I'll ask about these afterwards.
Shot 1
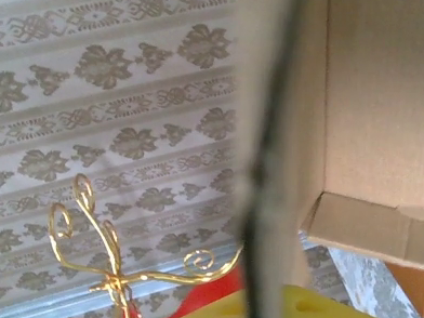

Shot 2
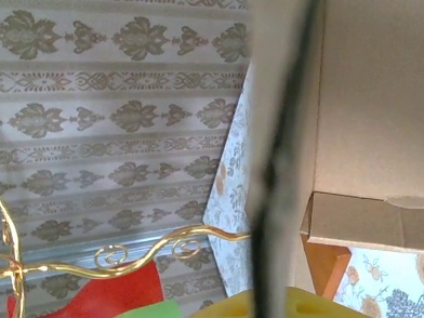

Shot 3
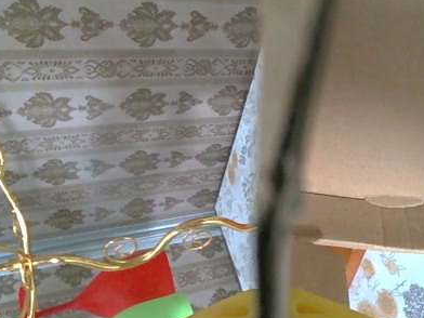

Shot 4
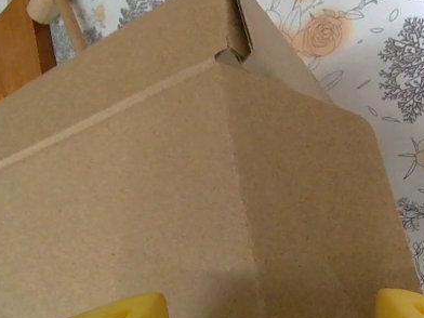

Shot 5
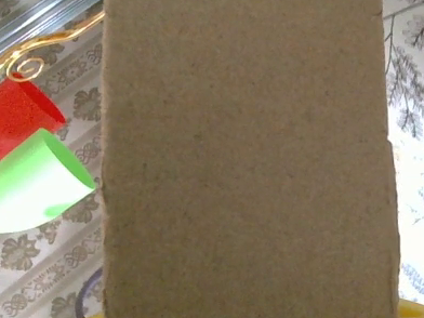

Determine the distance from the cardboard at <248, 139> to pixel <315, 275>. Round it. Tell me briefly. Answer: Straight line: 2 cm.
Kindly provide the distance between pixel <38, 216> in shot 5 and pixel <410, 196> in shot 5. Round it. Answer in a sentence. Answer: I'd say 36 cm.
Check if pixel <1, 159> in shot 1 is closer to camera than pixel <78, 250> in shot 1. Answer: yes
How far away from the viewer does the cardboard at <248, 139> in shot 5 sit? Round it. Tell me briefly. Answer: 6 cm from the camera.
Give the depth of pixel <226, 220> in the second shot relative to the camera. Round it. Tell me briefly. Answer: Roughly 79 cm from the viewpoint.
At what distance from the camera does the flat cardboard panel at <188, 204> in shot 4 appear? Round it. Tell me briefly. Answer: About 11 cm from the camera.
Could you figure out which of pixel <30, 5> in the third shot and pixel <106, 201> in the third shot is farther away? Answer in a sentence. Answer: Pixel <106, 201> in the third shot is deeper.
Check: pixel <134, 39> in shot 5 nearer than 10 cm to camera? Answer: yes
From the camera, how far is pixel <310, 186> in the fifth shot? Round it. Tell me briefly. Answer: 6 cm or so.
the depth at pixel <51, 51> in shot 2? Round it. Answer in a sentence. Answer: The depth is 56 cm.
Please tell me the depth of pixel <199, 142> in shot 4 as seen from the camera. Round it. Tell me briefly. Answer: Somewhere near 11 cm.
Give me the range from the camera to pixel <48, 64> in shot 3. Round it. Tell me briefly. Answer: 57 cm or so.
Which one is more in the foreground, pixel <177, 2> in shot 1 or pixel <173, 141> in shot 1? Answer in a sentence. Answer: Pixel <177, 2> in shot 1 sits closer.
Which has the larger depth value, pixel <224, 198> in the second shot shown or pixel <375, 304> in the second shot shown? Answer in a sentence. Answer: Pixel <224, 198> in the second shot shown is deeper.
